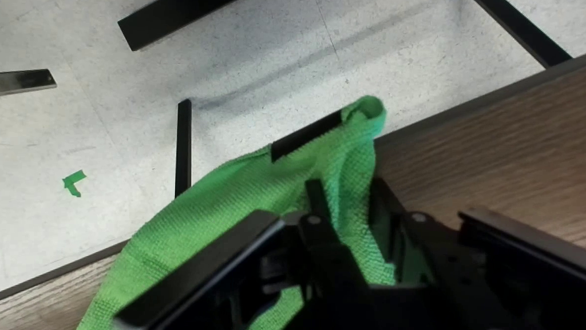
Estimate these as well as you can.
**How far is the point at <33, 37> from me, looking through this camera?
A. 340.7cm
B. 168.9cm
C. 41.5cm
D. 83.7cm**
D

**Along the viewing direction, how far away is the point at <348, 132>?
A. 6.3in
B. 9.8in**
A

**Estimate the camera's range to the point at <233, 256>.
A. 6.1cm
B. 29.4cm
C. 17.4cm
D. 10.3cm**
D

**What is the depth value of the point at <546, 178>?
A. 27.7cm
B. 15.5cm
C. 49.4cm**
B

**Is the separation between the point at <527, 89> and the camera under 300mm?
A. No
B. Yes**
B

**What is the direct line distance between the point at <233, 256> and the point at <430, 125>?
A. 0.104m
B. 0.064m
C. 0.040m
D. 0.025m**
A

